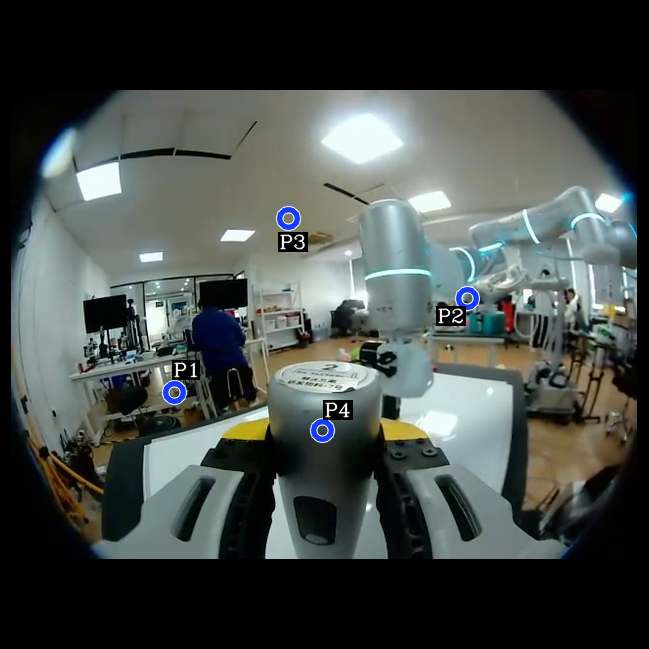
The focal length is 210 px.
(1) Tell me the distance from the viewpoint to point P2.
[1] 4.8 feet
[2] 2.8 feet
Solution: 1
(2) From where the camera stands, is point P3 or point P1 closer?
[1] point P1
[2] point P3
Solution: 1
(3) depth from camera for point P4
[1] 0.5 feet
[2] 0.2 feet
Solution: 2
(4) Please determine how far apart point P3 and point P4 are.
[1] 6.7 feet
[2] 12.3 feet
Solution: 2
